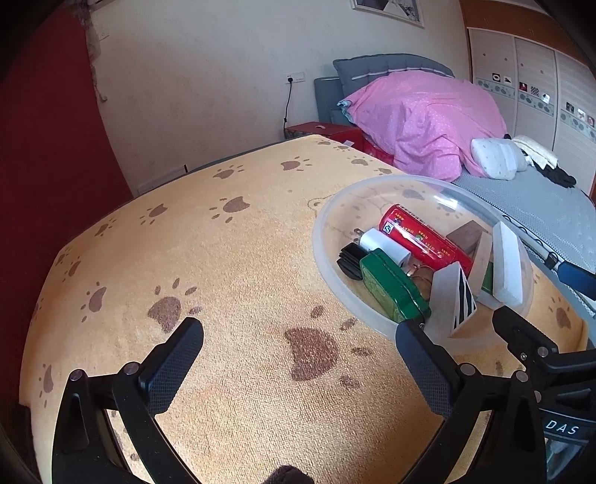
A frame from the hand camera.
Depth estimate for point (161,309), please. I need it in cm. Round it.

Roughly 20 centimeters.

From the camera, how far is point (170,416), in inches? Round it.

Roughly 5 inches.

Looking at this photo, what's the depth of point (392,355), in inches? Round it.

Roughly 6 inches.

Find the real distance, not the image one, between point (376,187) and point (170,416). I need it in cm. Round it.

Roughly 32 centimeters.

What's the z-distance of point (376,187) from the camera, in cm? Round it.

Roughly 26 centimeters.

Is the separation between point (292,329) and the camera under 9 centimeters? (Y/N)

N.

